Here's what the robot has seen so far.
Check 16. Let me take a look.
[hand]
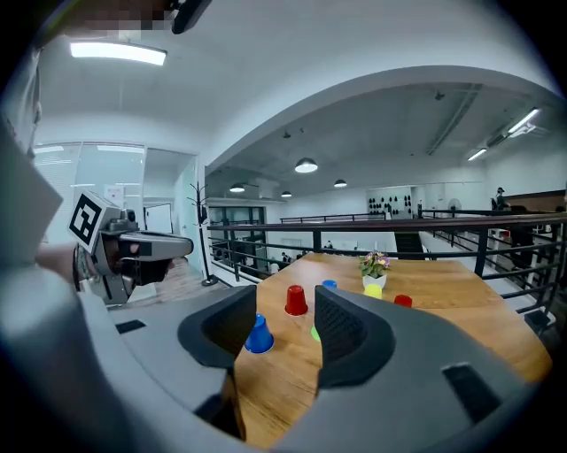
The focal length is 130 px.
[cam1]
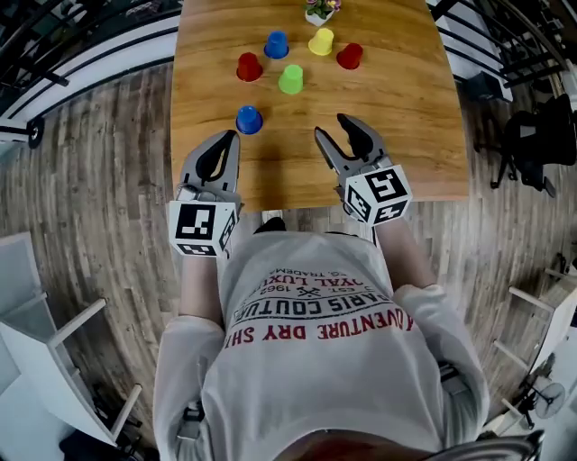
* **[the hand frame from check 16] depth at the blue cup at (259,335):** 23.4 centimeters
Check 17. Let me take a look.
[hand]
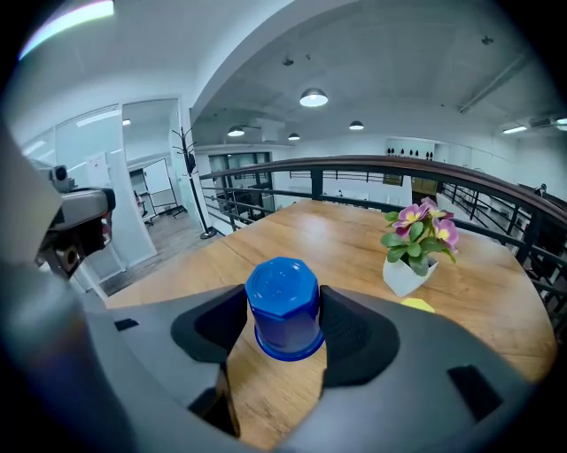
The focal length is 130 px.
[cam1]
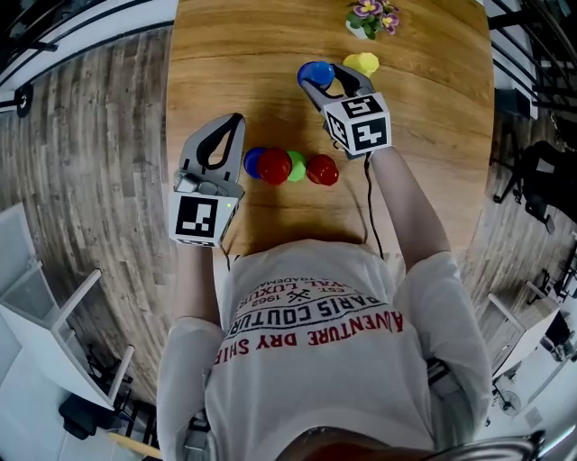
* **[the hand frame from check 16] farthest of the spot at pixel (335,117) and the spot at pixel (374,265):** the spot at pixel (335,117)
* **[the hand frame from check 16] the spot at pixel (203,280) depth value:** 215.8 centimeters
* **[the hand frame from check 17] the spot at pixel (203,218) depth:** 202.0 centimeters
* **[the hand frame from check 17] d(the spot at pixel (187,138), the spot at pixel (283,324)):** 244.2 centimeters
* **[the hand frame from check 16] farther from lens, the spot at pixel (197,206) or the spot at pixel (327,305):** the spot at pixel (197,206)
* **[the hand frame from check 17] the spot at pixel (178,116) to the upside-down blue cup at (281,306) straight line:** 270.1 centimeters
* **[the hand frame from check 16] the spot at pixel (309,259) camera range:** 84.6 centimeters
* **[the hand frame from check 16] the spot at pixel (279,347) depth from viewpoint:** 24.8 centimeters
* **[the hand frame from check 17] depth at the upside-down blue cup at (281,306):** 7.2 centimeters
